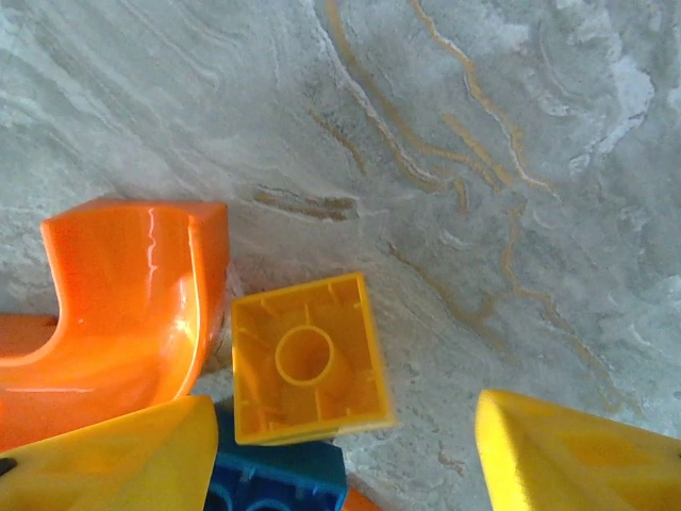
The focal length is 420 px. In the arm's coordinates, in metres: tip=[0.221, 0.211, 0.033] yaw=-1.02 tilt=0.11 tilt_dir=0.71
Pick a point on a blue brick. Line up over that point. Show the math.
Blue brick: pixel (278, 480)
Where the gripper would land: (346, 413)
Gap right in the picture ≈ -0.019 m
Gap up in the picture ≈ -0.025 m
Picture right, in the arm's axes = (cos(yaw), sin(yaw)) = (cos(-1.02), sin(-1.02)) = (0.523, -0.852)
Picture up, in the arm's axes = (-sin(yaw), cos(yaw)) = (0.852, 0.523)
Move = gap right × picture right + gap up × picture up = -0.019 × (0.523, -0.852) + (-0.025) × (0.852, 0.523) = (-0.031, 0.003) m
Goal = tip + move = (0.221, 0.211) + (-0.031, 0.003) = (0.190, 0.214) m
Distance to move = √((-0.031)² + 0.003²) = 0.031 m
Lined up already (within 0.02 m)? 0.031 ≥ 0.02, so no
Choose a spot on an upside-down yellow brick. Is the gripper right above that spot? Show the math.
Upside-down yellow brick: pixel (310, 357)
Where the gripper would land: (346, 413)
Gap right in the picture ≈ -0.009 m
Gap up in the picture ≈ 0.010 m
Picture right, in the arm's axes = (cos(yaw), sin(yaw)) = (cos(-1.02), sin(-1.02)) = (0.523, -0.852)
Picture up, in the arm's axes = (-sin(yaw), cos(yaw)) = (0.852, 0.523)
Move = gap right × picture right + gap up × picture up = -0.009 × (0.523, -0.852) + 0.010 × (0.852, 0.523) = (0.004, 0.013) m
Goal = tip + move = (0.221, 0.211) + (0.004, 0.013) = (0.225, 0.224) m
Distance to move = √(0.004² + 0.013²) = 0.014 m
Lined up (within 0.02 m)? 0.014 < 0.02, so yes
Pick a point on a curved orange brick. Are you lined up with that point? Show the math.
Curved orange brick: pixel (118, 309)
Where the gripper would land: (346, 413)
Gap right in the picture ≈ -0.054 m
Gap up in the picture ≈ 0.021 m
Picture right, in the arm's axes = (cos(yaw), sin(yaw)) = (cos(-1.02), sin(-1.02)) = (0.523, -0.852)
Picture up, in the arm's axes = (-sin(yaw), cos(yaw)) = (0.852, 0.523)
Move = gap right × picture right + gap up × picture up = -0.054 × (0.523, -0.852) + 0.021 × (0.852, 0.523) = (-0.010, 0.057) m
Goal = tip + move = (0.221, 0.211) + (-0.010, 0.057) = (0.211, 0.268) m
Distance to move = √((-0.010)² + 0.057²) = 0.058 m
Lined up (within 0.02 m)? 0.058 ≥ 0.02, so no
